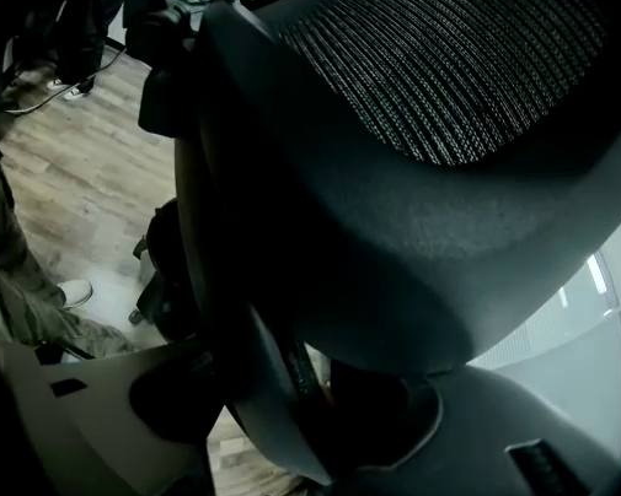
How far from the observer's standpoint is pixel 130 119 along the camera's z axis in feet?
2.583

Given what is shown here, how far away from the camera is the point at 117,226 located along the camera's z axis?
2.115 feet

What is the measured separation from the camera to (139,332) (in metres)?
0.608

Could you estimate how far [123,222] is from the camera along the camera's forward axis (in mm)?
676

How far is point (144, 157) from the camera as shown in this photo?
0.845 meters

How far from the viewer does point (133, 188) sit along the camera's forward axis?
75.5cm

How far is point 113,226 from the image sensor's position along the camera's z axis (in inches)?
24.72

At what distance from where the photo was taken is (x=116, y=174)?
67.6 cm
